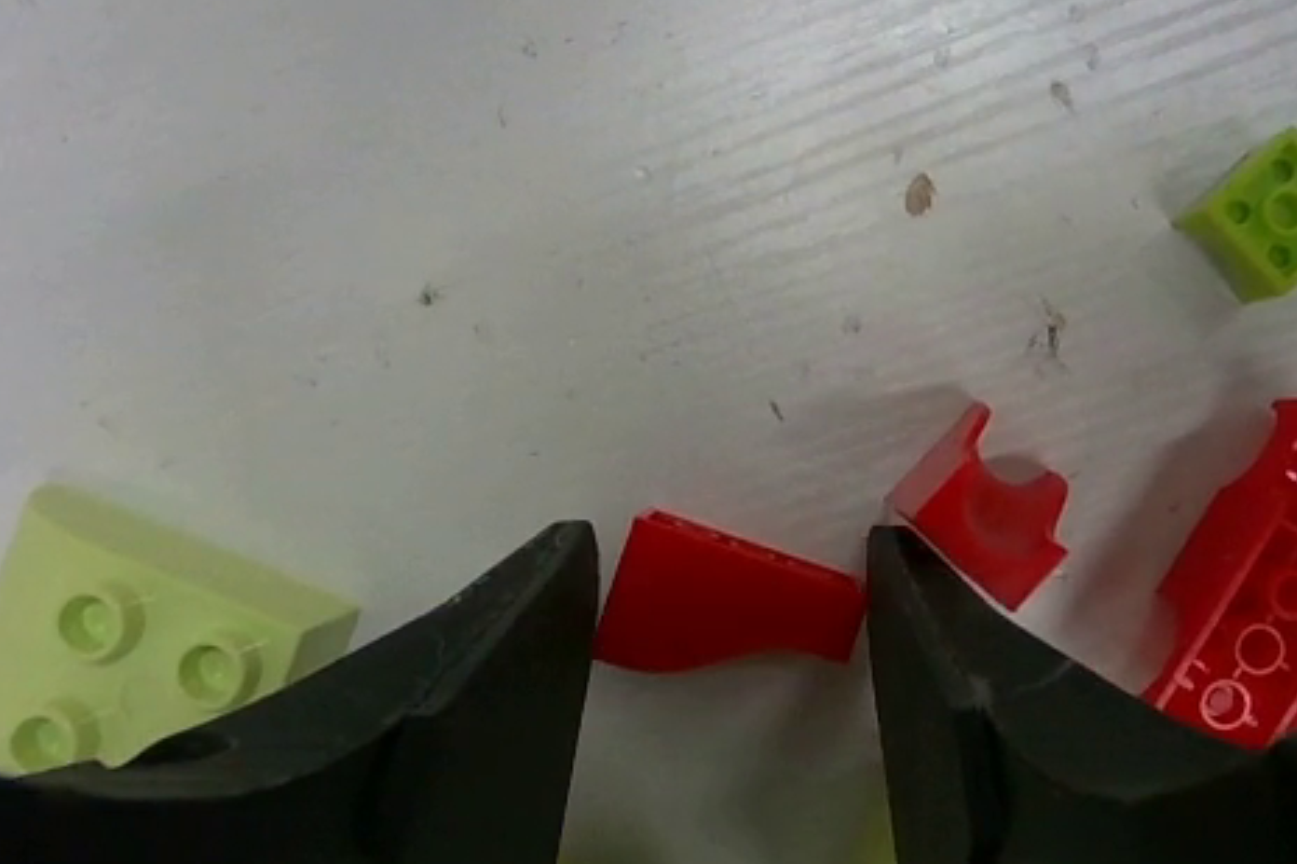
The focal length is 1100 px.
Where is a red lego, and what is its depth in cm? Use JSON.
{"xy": [700, 596], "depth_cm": 13.9}
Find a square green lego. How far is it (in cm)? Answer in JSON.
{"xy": [1281, 211], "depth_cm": 14.4}
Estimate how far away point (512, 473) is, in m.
0.154
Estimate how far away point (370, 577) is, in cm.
15.4
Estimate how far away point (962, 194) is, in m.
0.153
